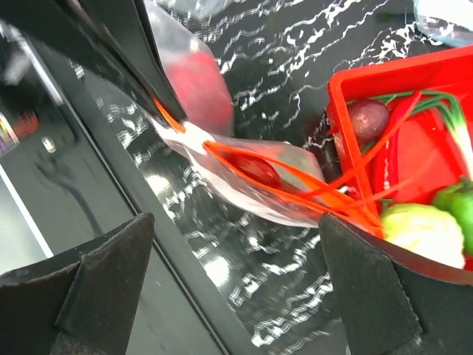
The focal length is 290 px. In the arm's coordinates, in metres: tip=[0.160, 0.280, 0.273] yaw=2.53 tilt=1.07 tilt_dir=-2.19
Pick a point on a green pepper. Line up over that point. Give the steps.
Green pepper: at (454, 200)
Where the gripper would land: (239, 232)
Error right in the picture: about 0.265 m
Error up in the picture: about 0.033 m
Picture right, in the arm's axes = (cos(yaw), sin(yaw)) = (cos(2.53), sin(2.53)) = (-0.819, 0.574)
Picture up, in the arm's axes = (-sin(yaw), cos(yaw)) = (-0.574, -0.819)
Move = error right * picture right + error up * picture up = 0.265 * (-0.819, 0.574) + 0.033 * (-0.574, -0.819) = (-0.236, 0.125) m
Target = tip + move = (0.160, 0.280) + (-0.236, 0.125) = (-0.076, 0.405) m
Length of the move = sqrt((-0.236)^2 + 0.125^2) = 0.267 m
Already lined up (within 0.02 m)? 0.267 >= 0.02, so no
